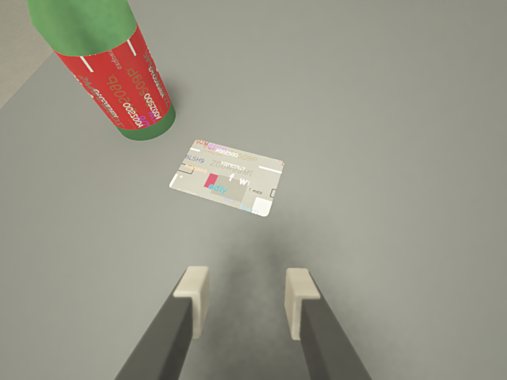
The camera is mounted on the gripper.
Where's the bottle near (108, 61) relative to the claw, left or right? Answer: left
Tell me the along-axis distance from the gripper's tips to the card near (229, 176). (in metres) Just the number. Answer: 0.108
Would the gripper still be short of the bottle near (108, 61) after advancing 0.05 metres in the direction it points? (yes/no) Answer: Yes.
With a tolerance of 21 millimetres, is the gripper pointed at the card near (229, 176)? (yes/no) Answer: No.
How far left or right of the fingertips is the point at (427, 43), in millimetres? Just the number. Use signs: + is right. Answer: +217
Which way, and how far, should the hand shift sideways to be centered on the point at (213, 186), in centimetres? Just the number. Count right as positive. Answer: -3.0
